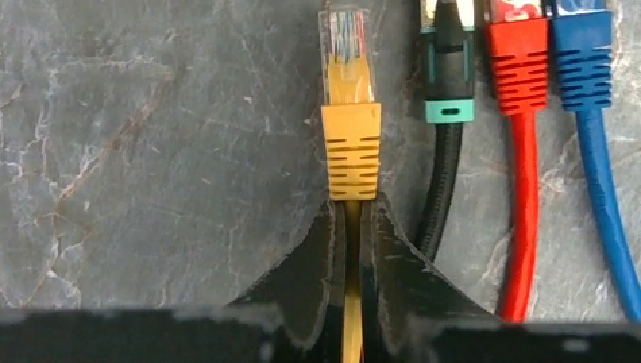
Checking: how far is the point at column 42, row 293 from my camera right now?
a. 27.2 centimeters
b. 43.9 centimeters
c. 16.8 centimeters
c
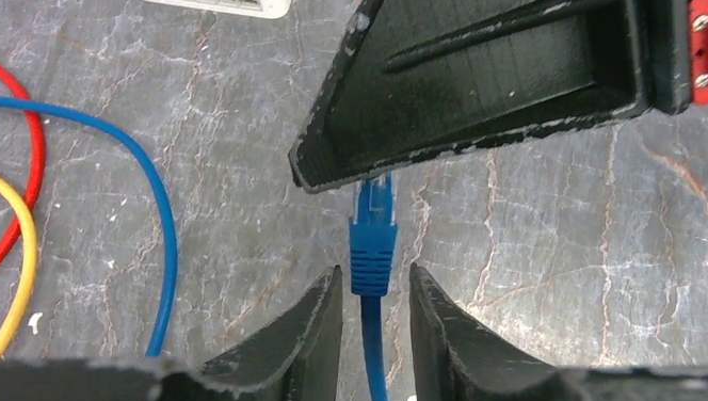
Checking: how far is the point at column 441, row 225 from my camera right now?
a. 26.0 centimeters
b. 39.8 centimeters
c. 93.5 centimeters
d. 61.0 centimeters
a
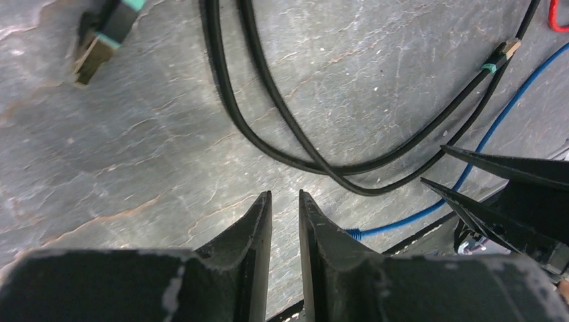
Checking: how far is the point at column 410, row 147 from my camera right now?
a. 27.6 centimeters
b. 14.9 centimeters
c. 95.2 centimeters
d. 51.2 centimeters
a
